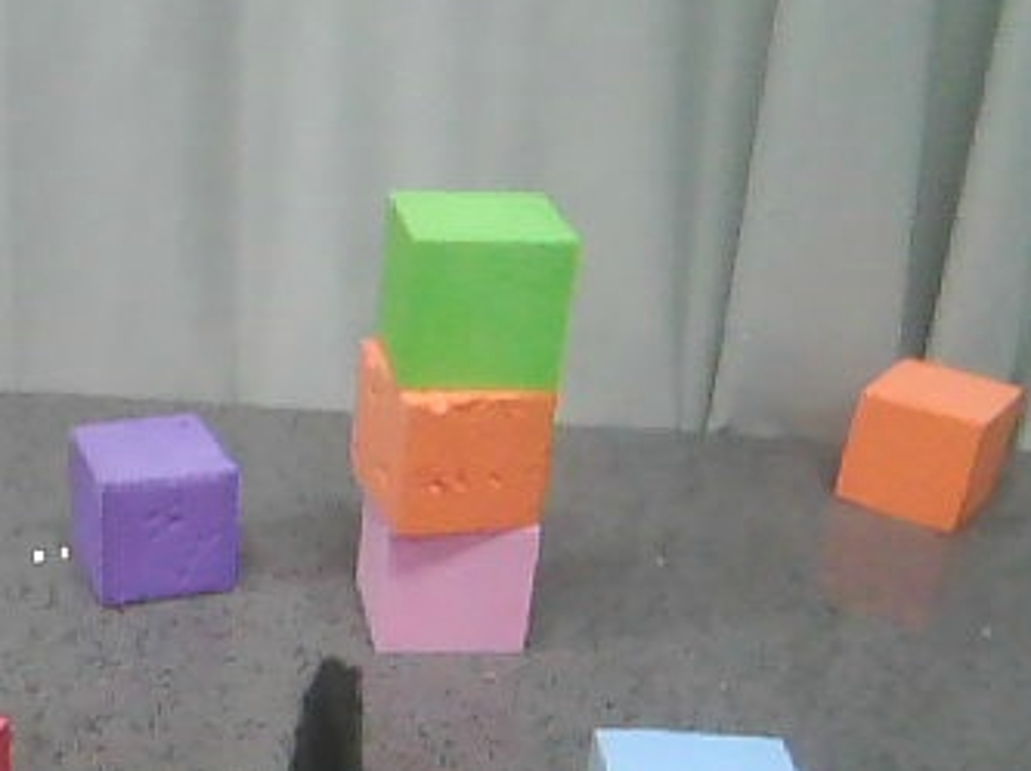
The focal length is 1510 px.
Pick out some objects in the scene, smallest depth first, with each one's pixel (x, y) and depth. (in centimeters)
- green cube: [478, 286]; 54.8 cm
- orange cube: [435, 462]; 57.1 cm
- pink cube: [472, 592]; 61.1 cm
- purple cube: [156, 503]; 62.5 cm
- orange cube: [927, 444]; 73.5 cm

